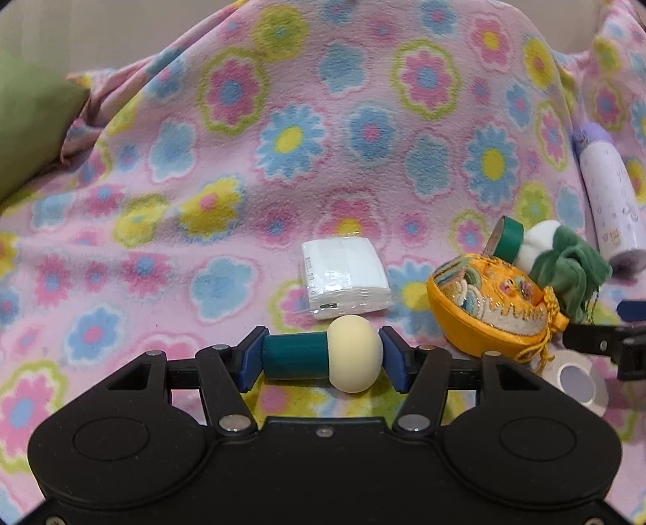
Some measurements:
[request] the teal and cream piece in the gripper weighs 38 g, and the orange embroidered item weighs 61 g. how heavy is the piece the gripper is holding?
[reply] 38 g
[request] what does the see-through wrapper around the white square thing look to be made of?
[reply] it looks like thin clear plastic.
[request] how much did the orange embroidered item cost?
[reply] can't tell from the photo
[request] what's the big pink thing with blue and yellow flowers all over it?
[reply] it's a soft flowery blanket.
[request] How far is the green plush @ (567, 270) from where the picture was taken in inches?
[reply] 5.8
